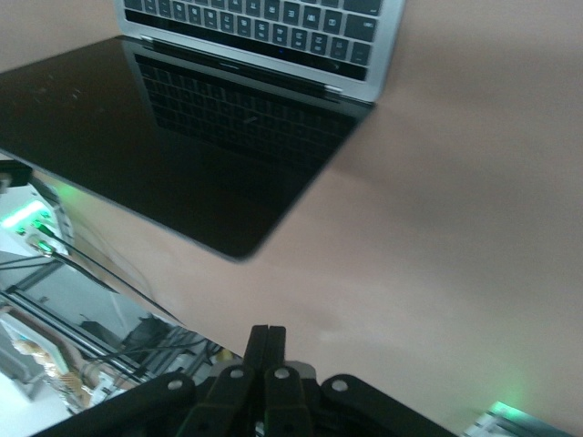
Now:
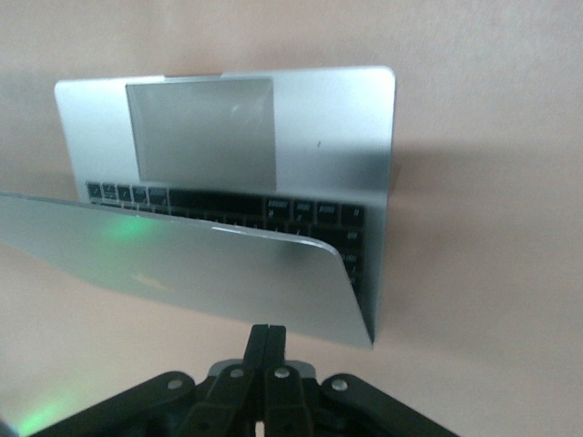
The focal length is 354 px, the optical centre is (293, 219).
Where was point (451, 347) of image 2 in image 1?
[447, 107]
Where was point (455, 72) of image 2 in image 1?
out of view
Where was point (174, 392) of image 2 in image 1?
on the gripper
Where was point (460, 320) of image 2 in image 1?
[464, 76]
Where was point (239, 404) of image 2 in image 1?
on the gripper
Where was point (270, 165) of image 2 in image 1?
out of view
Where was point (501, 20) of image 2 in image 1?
out of view
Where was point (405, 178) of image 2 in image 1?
out of view
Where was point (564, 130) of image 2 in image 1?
out of view
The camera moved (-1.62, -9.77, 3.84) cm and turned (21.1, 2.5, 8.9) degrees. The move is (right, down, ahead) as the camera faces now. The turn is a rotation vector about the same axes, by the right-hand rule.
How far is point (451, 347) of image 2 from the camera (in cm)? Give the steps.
Same point in image 1: (447, 107)
Lens distortion: small
Corrected for the turn = (447, 107) rotated by (-21.1, -2.5, -8.9) degrees = (413, 222)
Shift in y = 222 - 347 = -125 px
Pixels from centre = 222 - 219 = 3 px
Depth = (focal length * move down - pixels from centre * move ahead) / shift = (354 * (-9.77) - 3 * 3.84) / (-125) = (-3458.58 - 11.52) / (-125) = -3470.1 / (-125) = 27.8 cm
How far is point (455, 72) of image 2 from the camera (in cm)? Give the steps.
Same point in image 1: out of view, so can't triangulate
Estimated depth ≈ 21.3 cm
